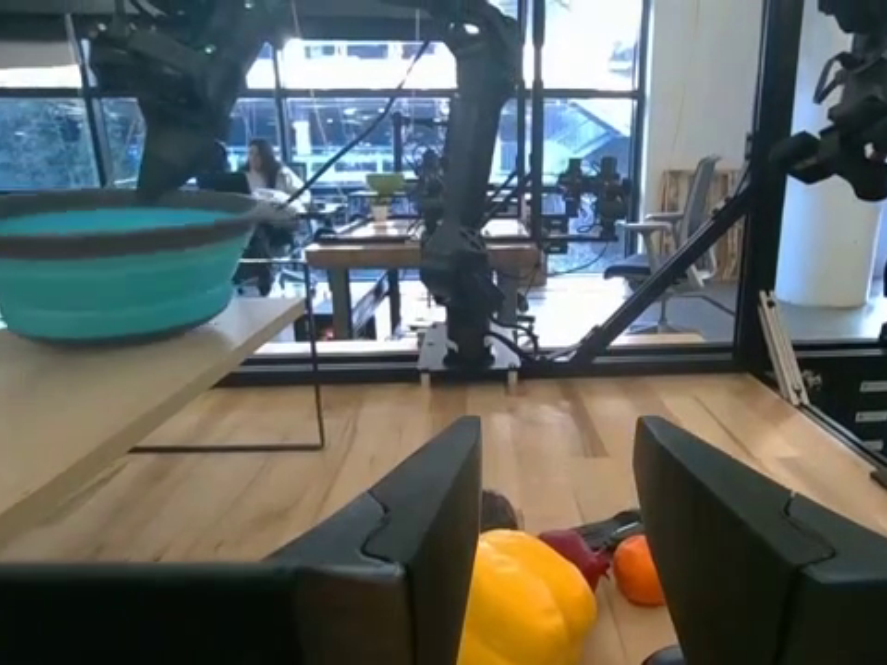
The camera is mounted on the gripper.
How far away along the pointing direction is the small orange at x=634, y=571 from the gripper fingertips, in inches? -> 8
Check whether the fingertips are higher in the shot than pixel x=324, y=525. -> yes
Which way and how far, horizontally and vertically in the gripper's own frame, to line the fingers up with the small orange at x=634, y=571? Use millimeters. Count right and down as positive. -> (62, 200)
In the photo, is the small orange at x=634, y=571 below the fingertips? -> yes
